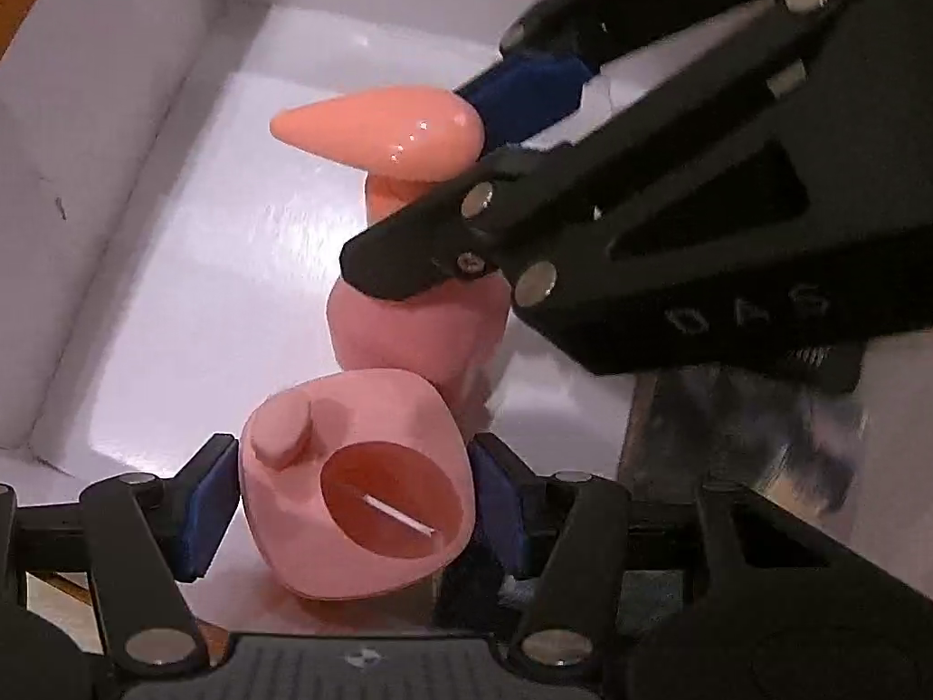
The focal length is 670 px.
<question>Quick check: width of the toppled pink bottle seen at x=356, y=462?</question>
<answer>0.046 metres.</answer>
